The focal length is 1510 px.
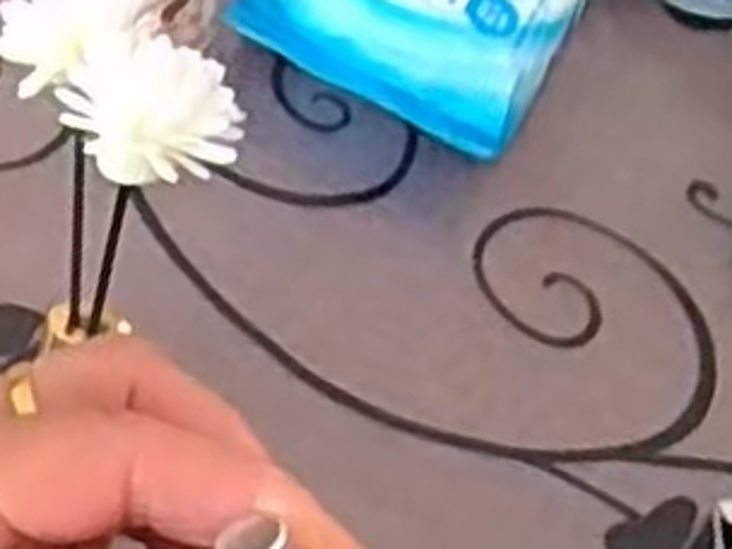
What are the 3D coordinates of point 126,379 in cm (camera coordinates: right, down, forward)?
(-4.0, 1.8, 25.5)

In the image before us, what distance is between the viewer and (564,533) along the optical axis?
488 millimetres

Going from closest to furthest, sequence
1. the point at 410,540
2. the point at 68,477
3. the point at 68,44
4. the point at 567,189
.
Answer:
the point at 68,477, the point at 68,44, the point at 410,540, the point at 567,189

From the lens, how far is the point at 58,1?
37.7 centimetres

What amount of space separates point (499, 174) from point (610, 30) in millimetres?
80

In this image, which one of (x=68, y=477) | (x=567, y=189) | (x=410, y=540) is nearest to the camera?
(x=68, y=477)

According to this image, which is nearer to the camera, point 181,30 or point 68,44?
point 68,44

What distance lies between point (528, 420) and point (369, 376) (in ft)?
0.174

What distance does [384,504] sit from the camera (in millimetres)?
485

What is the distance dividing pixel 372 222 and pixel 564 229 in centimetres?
6.7

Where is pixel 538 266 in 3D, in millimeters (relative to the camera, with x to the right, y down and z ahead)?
(59, -3, 526)

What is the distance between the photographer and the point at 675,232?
0.537 metres

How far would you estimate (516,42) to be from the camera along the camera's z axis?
49.6cm

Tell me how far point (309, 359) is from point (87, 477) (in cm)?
26.5

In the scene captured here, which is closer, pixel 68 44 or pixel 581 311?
pixel 68 44

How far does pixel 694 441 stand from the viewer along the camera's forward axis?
0.504 m

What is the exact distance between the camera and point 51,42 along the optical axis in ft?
1.227

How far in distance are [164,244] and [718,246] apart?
192mm

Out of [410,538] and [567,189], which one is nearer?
[410,538]

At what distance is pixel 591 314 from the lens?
51.9 centimetres

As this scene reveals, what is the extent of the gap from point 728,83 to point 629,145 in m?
0.051

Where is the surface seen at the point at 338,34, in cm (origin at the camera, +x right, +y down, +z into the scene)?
(-0.9, -8.0, 50.4)

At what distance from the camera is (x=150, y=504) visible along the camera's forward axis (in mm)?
238
